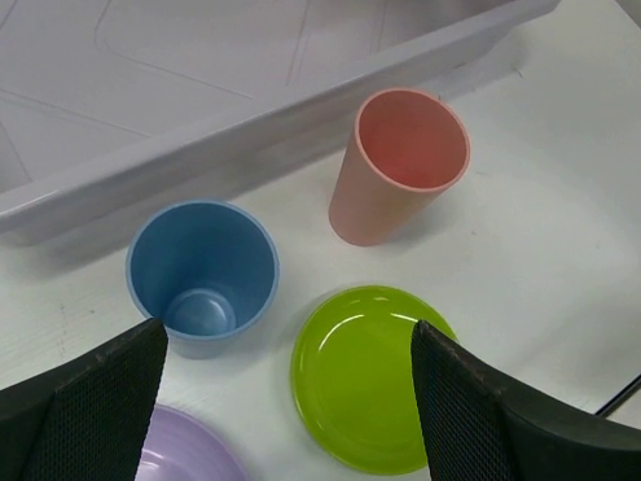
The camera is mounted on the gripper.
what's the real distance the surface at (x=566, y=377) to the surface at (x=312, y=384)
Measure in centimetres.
24.0 centimetres.
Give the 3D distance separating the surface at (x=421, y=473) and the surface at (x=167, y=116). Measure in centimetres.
37.9 centimetres.
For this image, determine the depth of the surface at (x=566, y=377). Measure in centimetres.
46.2 centimetres.
